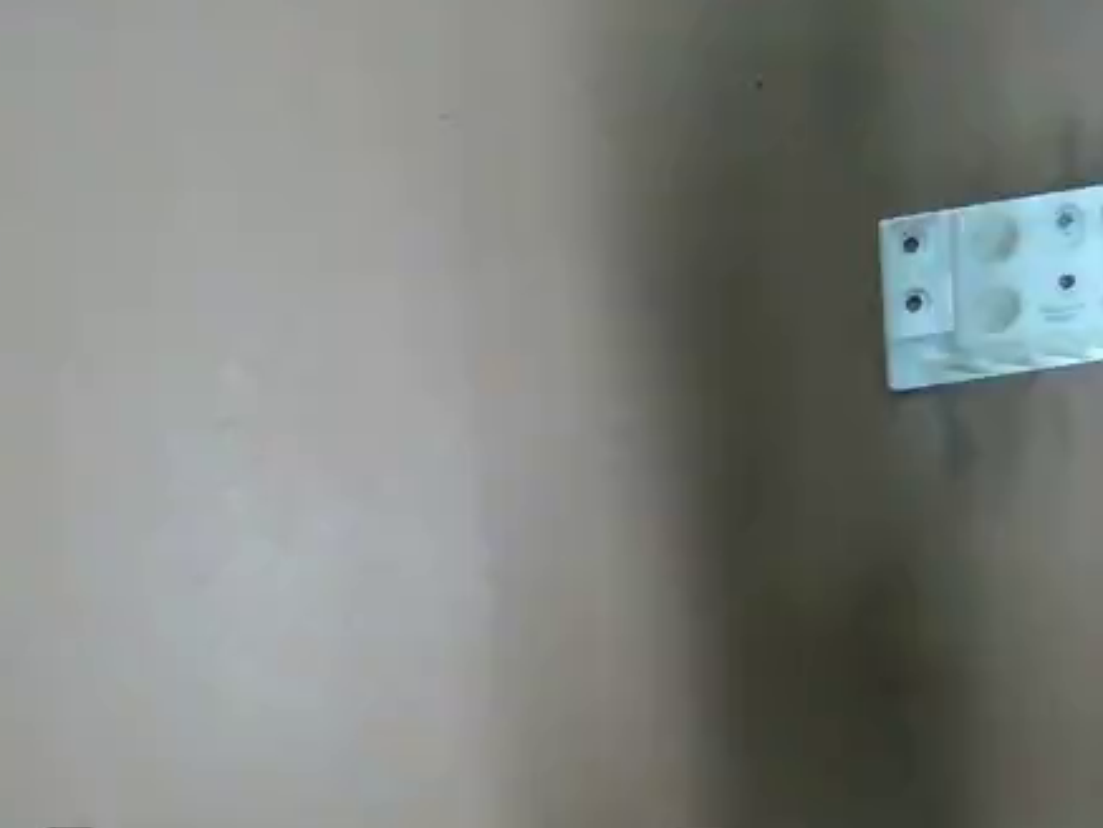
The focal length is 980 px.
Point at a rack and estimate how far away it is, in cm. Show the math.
Position in the image: (1071, 301)
Edges: (1054, 193), (1080, 361)
Span in pixels = sqrt((1080 - 1054)^2 + (361 - 193)^2) = 170 px
Actual span: about 9.8 cm
Depth = focal length * actual span / span in pixels = 980 * 9.8 / 170 = 56.5 cm
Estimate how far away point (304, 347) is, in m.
0.59
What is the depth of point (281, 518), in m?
0.61
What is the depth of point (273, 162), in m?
0.57
